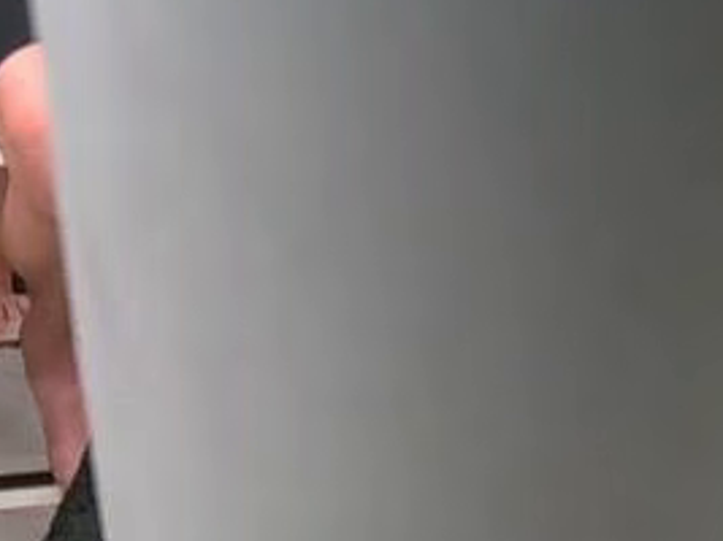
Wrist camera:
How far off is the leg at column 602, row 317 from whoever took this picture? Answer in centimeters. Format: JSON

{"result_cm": 5}

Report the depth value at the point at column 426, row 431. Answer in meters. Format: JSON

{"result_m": 0.05}

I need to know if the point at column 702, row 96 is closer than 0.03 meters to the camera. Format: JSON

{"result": false}

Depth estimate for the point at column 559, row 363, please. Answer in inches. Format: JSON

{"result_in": 2}

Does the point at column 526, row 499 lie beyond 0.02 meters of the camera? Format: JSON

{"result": true}

